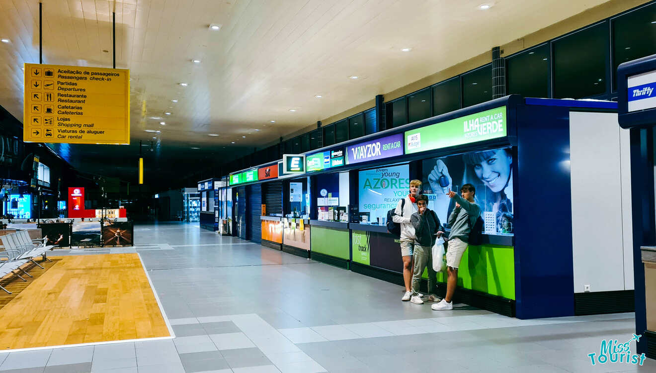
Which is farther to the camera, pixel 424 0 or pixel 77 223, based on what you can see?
pixel 77 223

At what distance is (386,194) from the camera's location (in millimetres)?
11297

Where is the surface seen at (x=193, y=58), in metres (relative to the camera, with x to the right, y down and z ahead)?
(-2.31, -2.20, 8.44)

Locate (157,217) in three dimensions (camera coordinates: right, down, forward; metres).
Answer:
(-18.49, 3.31, 53.16)

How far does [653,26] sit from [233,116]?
1022cm

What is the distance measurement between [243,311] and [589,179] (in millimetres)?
4781

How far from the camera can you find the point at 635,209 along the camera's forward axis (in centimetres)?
464

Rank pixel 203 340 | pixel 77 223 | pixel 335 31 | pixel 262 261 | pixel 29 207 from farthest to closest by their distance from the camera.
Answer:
pixel 29 207, pixel 77 223, pixel 262 261, pixel 335 31, pixel 203 340

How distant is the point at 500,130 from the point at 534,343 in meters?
2.50

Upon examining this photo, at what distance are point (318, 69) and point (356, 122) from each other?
4.16 m

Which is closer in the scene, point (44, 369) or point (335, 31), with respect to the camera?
point (44, 369)

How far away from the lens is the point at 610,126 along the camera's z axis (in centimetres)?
635

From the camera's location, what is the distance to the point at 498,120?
19.7ft

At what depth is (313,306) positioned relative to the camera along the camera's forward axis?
6.74m

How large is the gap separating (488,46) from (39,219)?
1519cm

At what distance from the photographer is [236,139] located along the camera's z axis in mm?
18453

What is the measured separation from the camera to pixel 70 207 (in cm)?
2211

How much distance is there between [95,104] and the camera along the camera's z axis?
22.7 ft

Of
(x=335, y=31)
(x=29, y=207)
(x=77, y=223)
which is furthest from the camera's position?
(x=29, y=207)

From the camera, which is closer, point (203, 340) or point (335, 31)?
point (203, 340)

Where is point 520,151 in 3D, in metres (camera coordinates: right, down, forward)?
(2.37, -0.42, 6.03)

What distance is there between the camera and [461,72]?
9047 mm

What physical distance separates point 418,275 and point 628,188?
9.79 ft
